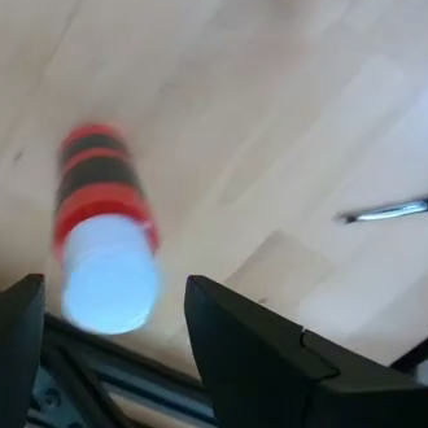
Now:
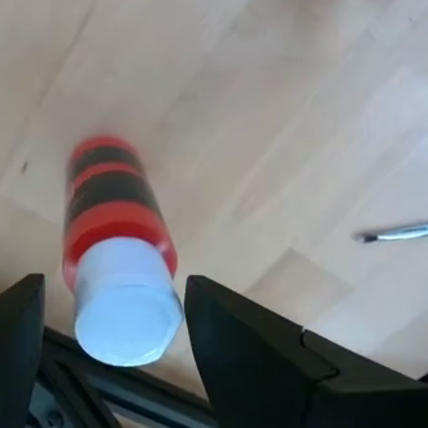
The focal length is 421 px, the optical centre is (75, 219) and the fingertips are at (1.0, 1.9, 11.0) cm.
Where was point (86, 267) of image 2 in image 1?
[72, 243]
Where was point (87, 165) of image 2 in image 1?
[76, 151]
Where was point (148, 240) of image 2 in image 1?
[132, 218]
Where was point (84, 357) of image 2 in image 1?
[80, 338]
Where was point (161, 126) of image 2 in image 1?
[147, 113]
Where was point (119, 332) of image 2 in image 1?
[104, 302]
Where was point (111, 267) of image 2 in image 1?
[96, 242]
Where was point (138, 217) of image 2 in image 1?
[123, 197]
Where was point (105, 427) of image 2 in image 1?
[103, 408]
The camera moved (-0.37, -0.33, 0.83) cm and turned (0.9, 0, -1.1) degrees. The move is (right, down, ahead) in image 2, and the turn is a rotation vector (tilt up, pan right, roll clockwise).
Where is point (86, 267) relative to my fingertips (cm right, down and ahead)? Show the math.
Same point in image 1: (72, 243)
Lens distortion: small
Corrected for the turn = (72, 243) rotated by (-0.9, 0, 1.1) degrees = (71, 250)
Shift in y = 250 - 267 = -17 px
Pixels from centre = 250 - 219 = 31 px
Depth = (focal length * move down - pixels from centre * move ahead) / shift = (421 * (-0.33) - 31 * 0.83) / (-17) = (-138.93 - 25.73) / (-17) = -164.66 / (-17) = 9.7 cm
Right of the camera = (x - centre x) * depth / focal length = (86 - 75) * 9.7 / 421 = 0.3 cm
Down from the camera = (y - centre y) * depth / focal length = (267 - 219) * 9.7 / 421 = 1.1 cm
Offset = (right, down, depth) - fingertips = (0.3, 1.1, 9.7) - (1.0, 1.9, 11.0) = (-0.7, -0.8, -1.3) cm
Would the fingertips close on that exact spot? maybe
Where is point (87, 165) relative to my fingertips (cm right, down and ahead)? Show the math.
Same point in image 1: (76, 151)
Lens distortion: small
Corrected for the turn = (76, 151) rotated by (-0.9, 0, 1.1) degrees = (77, 158)
Shift in x = 77 - 87 = -10 px
Pixels from centre = 77 - 75 = 2 px
Depth = (focal length * move right - pixels from centre * move ahead) / shift = (421 * (-0.37) - 2 * 0.83) / (-10) = (-155.77 - 1.66) / (-10) = -157.43 / (-10) = 15.7 cm
Right of the camera = (x - centre x) * depth / focal length = (87 - 75) * 15.7 / 421 = 0.4 cm
Down from the camera = (y - centre y) * depth / focal length = (165 - 219) * 15.7 / 421 = -2.0 cm
Offset = (right, down, depth) - fingertips = (0.4, -2.0, 15.7) - (1.0, 1.9, 11.0) = (-0.6, -3.9, 4.7) cm
Would the fingertips close on that exact spot? no
